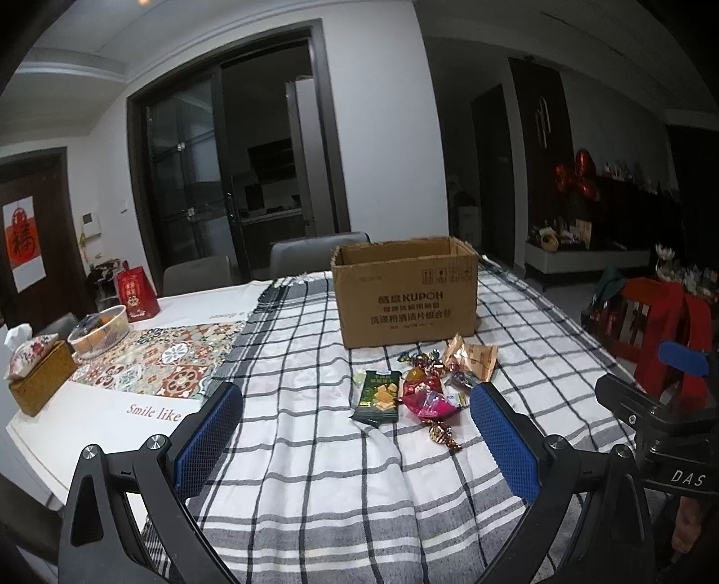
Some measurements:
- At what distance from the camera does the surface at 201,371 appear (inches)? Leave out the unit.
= 18.3
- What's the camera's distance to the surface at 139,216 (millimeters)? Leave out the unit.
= 1530
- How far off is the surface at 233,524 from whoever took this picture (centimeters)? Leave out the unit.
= 19.7
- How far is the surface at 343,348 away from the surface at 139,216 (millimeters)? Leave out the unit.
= 2059
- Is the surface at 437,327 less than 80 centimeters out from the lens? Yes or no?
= Yes
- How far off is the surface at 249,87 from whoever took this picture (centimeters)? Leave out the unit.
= 245.2
